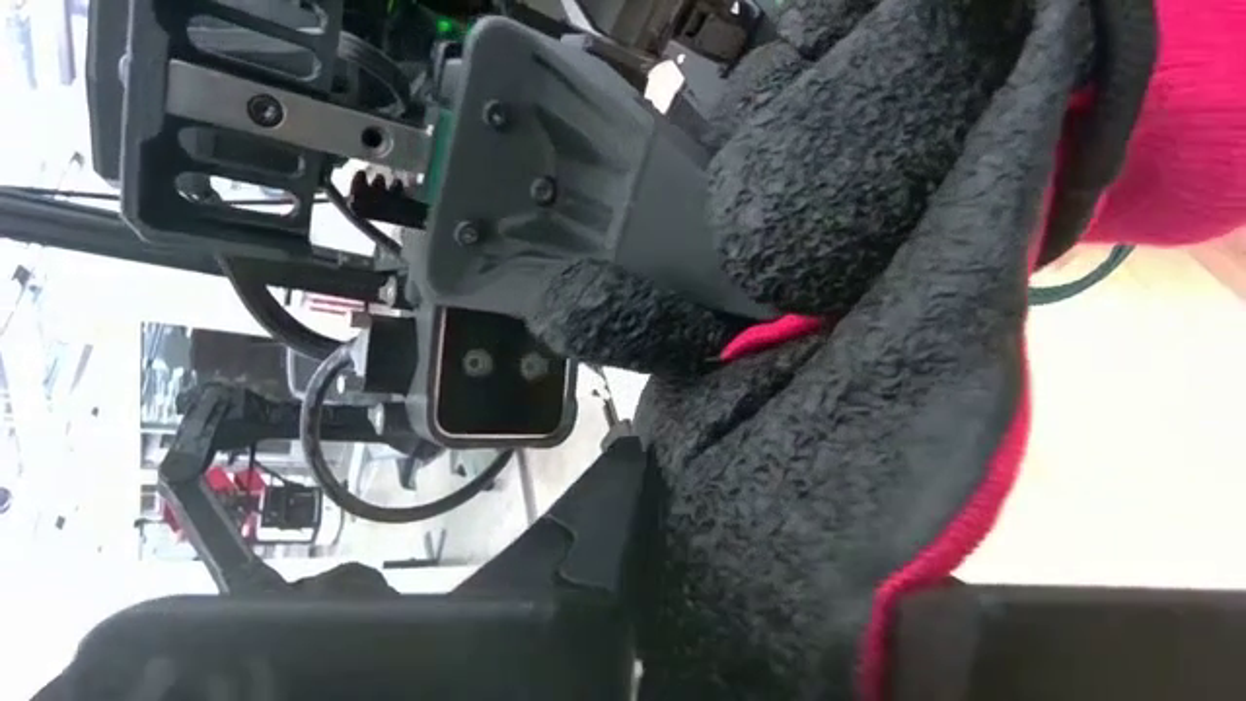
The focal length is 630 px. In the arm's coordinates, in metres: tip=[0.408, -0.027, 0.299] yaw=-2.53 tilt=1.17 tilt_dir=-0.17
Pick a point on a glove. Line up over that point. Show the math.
Glove: at (916, 351)
Spot straight below the gripper: right of the picture
Gap right in the picture: about 0.047 m, after correcting for the viewing angle (in raw pixels, the point is left of the landing spot)
Gap up in the picture: about 0.006 m
Picture right, in the arm's axes = (cos(yaw), sin(yaw)) = (cos(-2.53), sin(-2.53)) = (-0.819, -0.574)
Picture up, in the arm's axes = (-sin(yaw), cos(yaw)) = (0.574, -0.819)
Move = gap right * picture right + gap up * picture up = 0.047 * (-0.819, -0.574) + 0.006 * (0.574, -0.819) = (-0.035, -0.032) m
Target = tip + move = (0.408, -0.027) + (-0.035, -0.032) = (0.373, -0.059) m
Length of the move = sqrt((-0.035)^2 + (-0.032)^2) = 0.047 m
Already lined up (within 0.02 m)? 0.047 >= 0.02, so no
